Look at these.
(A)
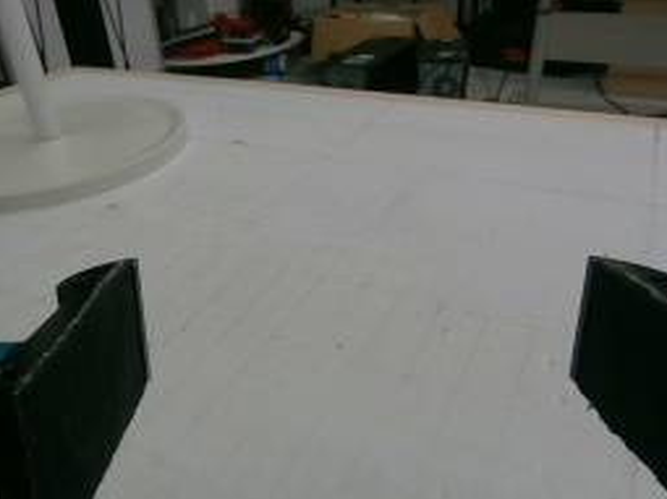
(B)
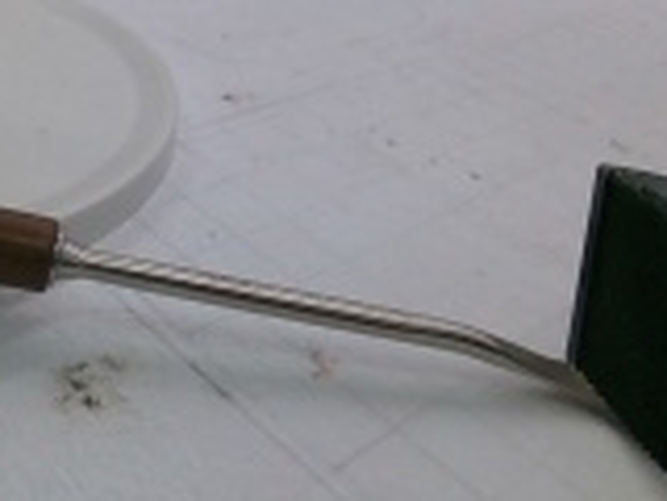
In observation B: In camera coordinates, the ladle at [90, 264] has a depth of 19.9 centimetres.
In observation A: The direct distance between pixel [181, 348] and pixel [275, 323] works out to 4.2 centimetres.
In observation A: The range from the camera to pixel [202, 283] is 27.2 centimetres.
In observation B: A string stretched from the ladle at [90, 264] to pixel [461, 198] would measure 13.9 centimetres.
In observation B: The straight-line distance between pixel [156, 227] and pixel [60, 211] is 3.0 centimetres.
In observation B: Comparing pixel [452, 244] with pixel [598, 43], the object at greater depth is pixel [598, 43].
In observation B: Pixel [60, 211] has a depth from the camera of 22.5 centimetres.
